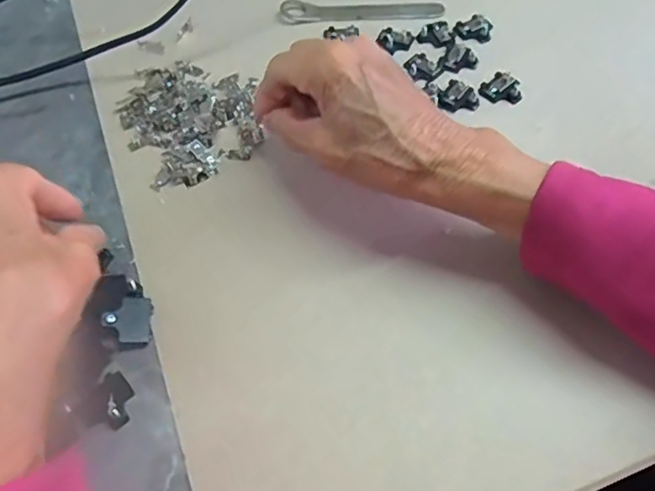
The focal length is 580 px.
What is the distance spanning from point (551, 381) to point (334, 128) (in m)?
0.155

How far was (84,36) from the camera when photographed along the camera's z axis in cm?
42.4

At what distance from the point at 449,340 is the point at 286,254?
0.326 feet

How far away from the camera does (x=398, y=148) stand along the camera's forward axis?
10.44 inches

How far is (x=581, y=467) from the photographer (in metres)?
0.251

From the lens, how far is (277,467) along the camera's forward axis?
251 mm

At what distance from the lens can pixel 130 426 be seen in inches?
10.57

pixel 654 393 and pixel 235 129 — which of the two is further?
pixel 235 129

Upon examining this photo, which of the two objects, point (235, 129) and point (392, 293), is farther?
point (235, 129)

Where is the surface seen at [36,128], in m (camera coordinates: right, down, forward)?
(-0.189, -0.076, 0.378)

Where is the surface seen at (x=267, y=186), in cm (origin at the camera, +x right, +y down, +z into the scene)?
(-3.5, -3.5, 34.4)

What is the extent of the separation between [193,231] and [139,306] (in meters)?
0.055

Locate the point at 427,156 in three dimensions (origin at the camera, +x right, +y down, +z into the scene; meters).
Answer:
(0.045, -0.040, 0.265)

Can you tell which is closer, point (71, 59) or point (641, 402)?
point (641, 402)

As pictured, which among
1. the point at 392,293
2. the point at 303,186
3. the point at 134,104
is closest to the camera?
the point at 392,293

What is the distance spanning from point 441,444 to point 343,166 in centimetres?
13.6

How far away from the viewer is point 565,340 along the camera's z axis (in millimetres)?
281

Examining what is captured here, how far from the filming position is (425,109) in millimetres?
275

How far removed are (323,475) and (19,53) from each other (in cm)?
36.5

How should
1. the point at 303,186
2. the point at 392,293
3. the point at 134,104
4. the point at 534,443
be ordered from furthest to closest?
the point at 134,104
the point at 303,186
the point at 392,293
the point at 534,443

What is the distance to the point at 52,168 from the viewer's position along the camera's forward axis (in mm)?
358

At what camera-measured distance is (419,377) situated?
269 mm

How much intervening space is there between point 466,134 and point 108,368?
0.667 feet
